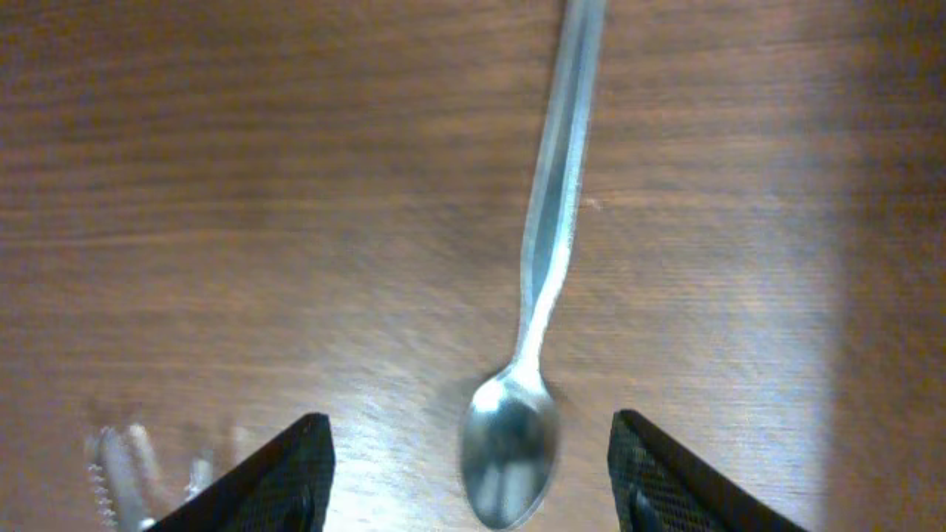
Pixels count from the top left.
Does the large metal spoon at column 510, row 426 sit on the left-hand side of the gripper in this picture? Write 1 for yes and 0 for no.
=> 0
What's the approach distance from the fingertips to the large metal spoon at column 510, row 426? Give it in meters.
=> 0.035 m in the pointing direction.
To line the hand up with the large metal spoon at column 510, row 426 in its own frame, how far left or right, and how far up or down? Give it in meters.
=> It's 0.011 m to the right and 0.031 m down in the gripper's frame.
